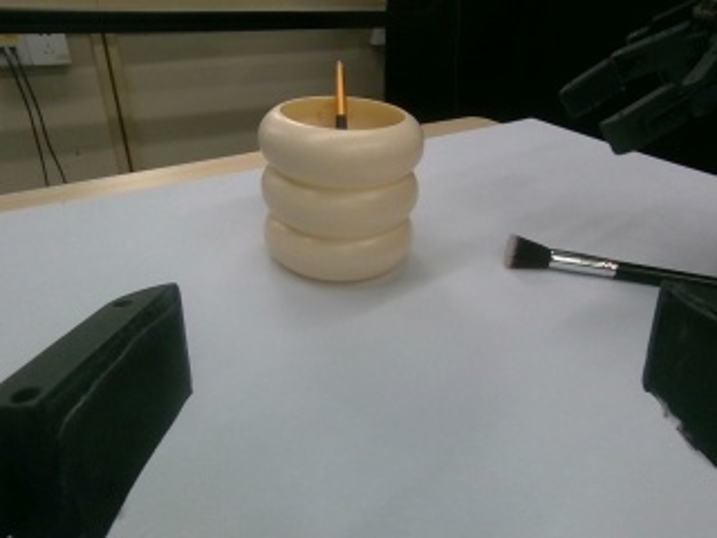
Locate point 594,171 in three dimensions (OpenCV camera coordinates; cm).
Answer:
(25.6, -10.5, 51.9)

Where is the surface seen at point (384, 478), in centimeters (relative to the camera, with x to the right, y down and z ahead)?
(1.1, 8.5, 19.8)

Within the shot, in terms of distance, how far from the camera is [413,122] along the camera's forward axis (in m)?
0.295

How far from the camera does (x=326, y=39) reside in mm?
1668

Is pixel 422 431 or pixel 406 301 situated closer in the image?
pixel 422 431

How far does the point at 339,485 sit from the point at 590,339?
17.2 cm

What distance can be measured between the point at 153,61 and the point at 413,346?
140.7cm

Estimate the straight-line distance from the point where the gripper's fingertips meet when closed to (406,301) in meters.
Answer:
0.192

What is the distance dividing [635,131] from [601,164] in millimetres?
298

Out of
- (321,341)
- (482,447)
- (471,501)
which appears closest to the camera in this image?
(471,501)

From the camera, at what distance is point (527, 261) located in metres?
0.339

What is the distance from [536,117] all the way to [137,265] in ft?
3.994

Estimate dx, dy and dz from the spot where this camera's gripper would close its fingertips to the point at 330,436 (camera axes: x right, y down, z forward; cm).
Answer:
(-2.4, 6.6, 10.1)

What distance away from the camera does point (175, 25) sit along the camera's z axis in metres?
1.013

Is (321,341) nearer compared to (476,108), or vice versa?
(321,341)

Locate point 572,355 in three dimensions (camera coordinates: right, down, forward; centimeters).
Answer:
(11.9, 4.8, 26.7)

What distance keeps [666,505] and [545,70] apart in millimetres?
1250

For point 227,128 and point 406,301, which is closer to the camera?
point 406,301

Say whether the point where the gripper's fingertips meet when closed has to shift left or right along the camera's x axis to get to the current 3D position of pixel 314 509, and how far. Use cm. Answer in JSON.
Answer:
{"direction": "left", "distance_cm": 2.8}

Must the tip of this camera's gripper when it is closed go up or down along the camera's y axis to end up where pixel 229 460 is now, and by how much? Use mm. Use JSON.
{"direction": "down", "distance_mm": 72}

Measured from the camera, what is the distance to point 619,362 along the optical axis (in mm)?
264

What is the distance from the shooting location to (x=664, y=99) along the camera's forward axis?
0.257 meters

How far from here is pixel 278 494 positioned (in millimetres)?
190

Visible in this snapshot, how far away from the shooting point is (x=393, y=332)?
277mm

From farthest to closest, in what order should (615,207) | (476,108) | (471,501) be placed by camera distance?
(476,108) → (615,207) → (471,501)

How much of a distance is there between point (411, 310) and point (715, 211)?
344mm

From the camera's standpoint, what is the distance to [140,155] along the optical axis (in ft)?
4.810
